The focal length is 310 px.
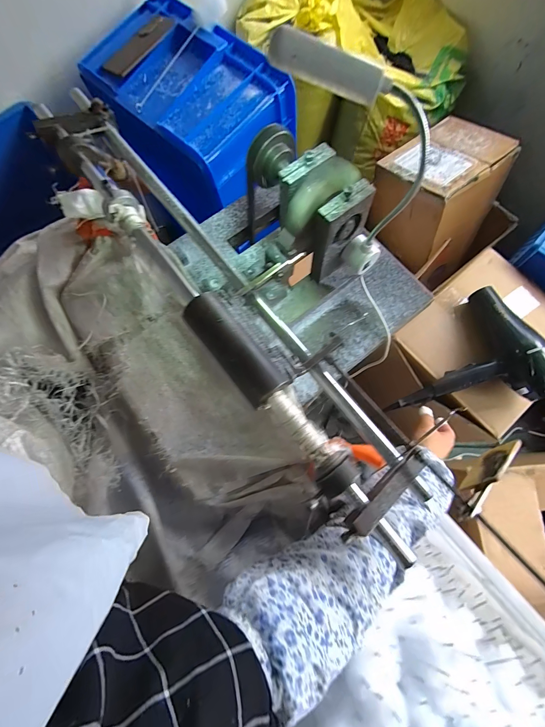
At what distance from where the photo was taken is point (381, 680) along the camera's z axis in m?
0.327

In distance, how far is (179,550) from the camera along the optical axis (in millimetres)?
371

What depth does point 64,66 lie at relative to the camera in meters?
0.828

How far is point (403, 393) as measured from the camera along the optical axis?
0.572 metres

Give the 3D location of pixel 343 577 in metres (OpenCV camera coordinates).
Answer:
(0.063, 0.187, 0.263)

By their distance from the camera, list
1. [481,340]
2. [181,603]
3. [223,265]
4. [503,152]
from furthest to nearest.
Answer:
[503,152]
[481,340]
[223,265]
[181,603]

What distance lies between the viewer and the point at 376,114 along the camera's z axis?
2.829 ft

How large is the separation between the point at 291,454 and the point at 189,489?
0.431 ft

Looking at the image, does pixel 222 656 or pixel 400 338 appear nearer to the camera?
pixel 222 656

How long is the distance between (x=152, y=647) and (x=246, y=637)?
0.063 metres

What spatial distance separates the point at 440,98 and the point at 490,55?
162 millimetres

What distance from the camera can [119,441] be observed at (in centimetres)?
41.2

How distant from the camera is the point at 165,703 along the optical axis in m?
0.169

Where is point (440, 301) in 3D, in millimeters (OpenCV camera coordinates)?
(342, -126, 612)

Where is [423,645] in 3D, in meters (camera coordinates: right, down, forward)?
(0.185, 0.345, 0.363)

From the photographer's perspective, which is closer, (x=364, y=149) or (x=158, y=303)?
(x=158, y=303)

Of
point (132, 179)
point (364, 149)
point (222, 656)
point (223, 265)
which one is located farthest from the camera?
point (364, 149)

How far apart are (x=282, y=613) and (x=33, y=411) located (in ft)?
1.177

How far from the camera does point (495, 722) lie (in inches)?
13.76

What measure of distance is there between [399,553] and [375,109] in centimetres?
107.3

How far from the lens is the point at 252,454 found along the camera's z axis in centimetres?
37.1

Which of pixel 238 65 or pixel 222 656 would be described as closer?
pixel 222 656

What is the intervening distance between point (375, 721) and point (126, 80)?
1093 mm
